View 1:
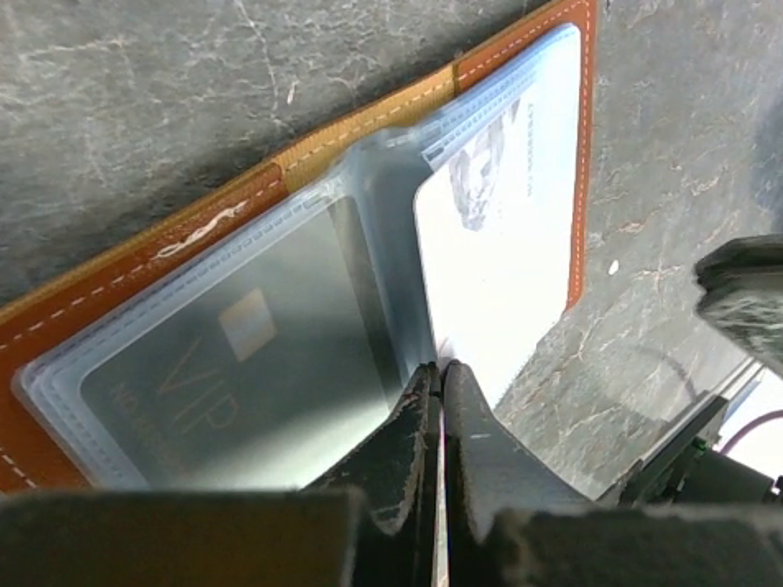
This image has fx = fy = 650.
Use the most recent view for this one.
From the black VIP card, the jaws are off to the right as seen in the photo.
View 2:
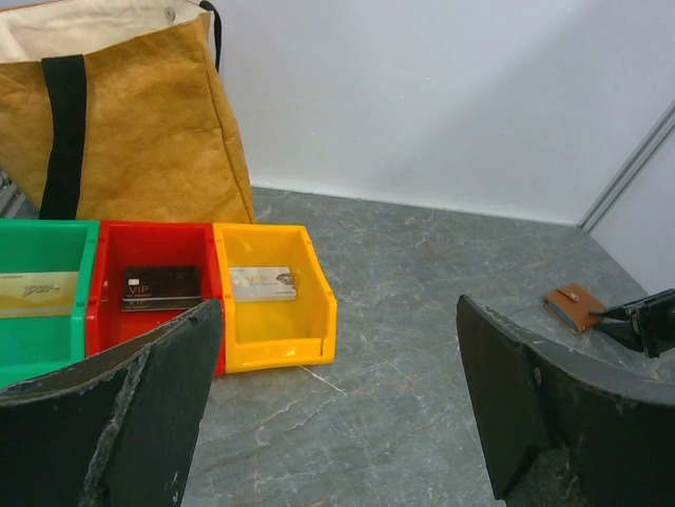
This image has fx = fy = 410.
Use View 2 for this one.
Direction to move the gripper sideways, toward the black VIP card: left.
